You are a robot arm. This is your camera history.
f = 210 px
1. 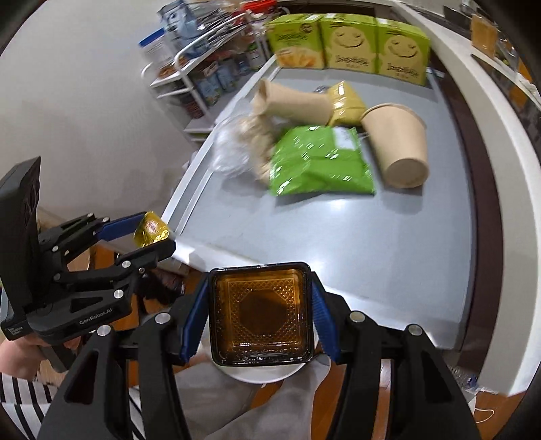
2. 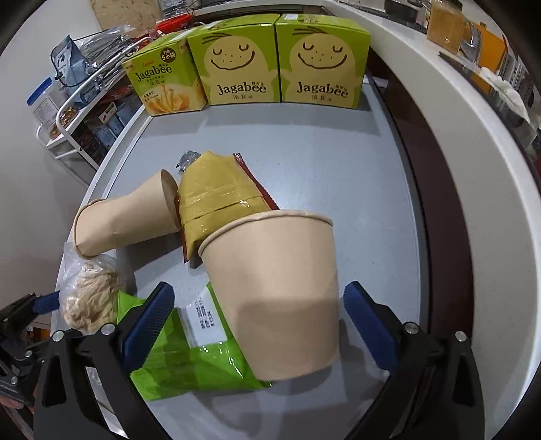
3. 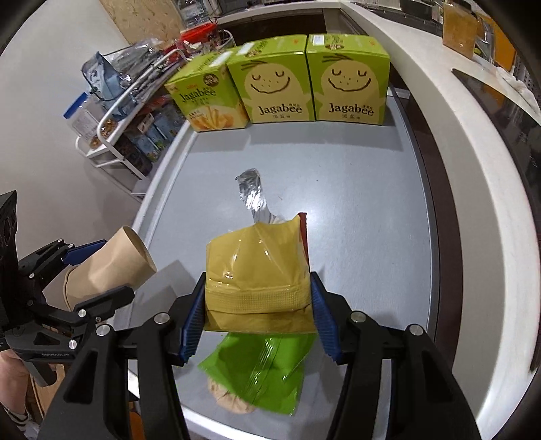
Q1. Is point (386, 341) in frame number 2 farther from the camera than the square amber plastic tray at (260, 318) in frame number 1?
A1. No

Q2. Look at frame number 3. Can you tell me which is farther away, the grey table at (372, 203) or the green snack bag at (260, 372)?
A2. grey table

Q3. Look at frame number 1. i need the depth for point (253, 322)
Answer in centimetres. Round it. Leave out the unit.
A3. 10

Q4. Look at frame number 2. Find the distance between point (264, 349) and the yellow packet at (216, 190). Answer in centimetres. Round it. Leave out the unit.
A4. 11

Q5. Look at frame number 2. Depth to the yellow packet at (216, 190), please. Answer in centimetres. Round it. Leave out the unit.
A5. 15

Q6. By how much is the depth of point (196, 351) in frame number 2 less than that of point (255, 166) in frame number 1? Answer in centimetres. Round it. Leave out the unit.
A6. 10

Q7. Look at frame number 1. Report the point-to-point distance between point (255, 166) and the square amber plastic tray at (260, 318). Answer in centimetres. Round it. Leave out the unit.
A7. 16

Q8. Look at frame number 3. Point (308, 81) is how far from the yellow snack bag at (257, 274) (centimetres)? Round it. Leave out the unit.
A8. 25

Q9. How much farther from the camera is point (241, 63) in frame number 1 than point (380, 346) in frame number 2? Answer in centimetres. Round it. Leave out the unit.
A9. 67

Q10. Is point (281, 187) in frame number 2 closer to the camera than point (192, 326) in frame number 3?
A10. No

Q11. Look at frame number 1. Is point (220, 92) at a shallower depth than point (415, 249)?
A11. No

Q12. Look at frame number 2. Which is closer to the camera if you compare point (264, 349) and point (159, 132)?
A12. point (264, 349)

